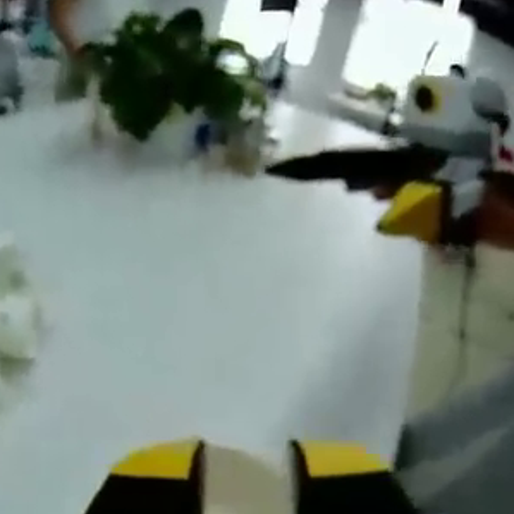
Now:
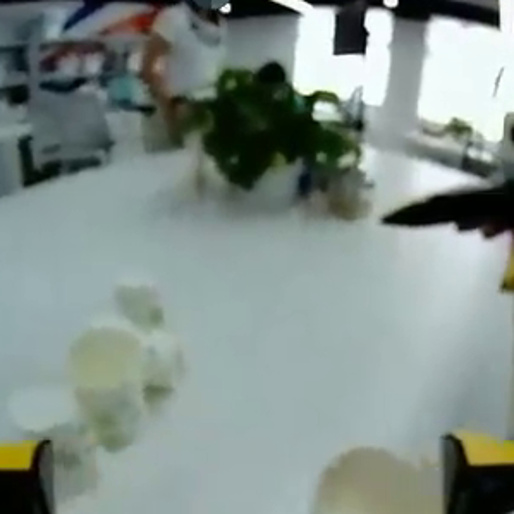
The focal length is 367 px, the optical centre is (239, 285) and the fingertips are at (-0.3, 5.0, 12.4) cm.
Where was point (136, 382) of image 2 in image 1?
out of view
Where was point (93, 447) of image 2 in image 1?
out of view
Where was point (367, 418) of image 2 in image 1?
[244, 395]
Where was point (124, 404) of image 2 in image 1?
out of view
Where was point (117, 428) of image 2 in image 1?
out of view
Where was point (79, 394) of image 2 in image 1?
out of view
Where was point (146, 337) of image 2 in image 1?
out of view
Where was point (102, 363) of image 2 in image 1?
out of view
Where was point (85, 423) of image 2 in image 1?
out of view
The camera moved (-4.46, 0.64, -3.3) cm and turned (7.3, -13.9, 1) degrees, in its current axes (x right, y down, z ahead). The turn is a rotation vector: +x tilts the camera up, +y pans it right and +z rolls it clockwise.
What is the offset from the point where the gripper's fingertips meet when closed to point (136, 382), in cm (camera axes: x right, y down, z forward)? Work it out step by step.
Match in image 1: out of view, so can't triangulate
Depth ~ 28.0 cm
Right of the camera ~ -8.3 cm
Down from the camera ~ 7.8 cm
From the fingertips = (right, down, depth) - fingertips = (-8.3, 7.8, 28.0) - (-0.3, 5.0, 12.4) = (-8.0, 2.8, 15.6) cm
Would the fingertips close on that exact spot? no
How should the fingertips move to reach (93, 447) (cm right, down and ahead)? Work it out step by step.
Match in image 1: out of view, so can't triangulate
Depth ~ 24.8 cm
Right of the camera ~ -11.3 cm
Down from the camera ~ 12.6 cm
From the fingertips = (right, down, depth) - fingertips = (-11.3, 12.6, 24.8) - (-0.3, 5.0, 12.4) = (-11.0, 7.6, 12.4) cm
Would the fingertips close on that exact spot? no
